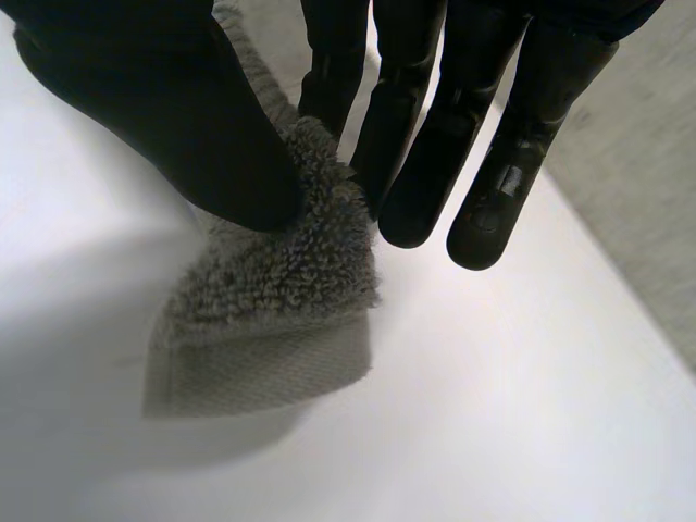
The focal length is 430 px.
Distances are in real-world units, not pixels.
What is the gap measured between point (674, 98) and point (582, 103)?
3.70 inches

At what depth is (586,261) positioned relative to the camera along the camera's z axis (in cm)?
51.0

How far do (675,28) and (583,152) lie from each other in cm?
15.3

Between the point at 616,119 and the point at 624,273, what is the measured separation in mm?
196

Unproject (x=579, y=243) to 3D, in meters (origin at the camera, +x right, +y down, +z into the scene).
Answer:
(0.289, -0.018, 0.523)

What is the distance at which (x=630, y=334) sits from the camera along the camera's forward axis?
470 mm

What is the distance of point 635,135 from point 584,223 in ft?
0.397

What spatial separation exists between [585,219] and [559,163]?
82 mm

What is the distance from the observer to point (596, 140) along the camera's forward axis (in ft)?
1.771

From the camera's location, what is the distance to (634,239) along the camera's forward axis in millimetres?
538

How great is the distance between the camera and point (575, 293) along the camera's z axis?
45.4 centimetres

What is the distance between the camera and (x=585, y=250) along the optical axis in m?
0.522

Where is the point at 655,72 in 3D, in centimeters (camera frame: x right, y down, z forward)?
(35.8, -21.3, 48.8)

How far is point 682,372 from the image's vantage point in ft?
1.645

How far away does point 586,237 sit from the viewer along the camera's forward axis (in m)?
0.539

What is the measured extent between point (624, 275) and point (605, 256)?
0.039 metres

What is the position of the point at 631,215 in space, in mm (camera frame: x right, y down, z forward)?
(361, -52, 534)

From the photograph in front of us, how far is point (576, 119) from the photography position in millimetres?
547
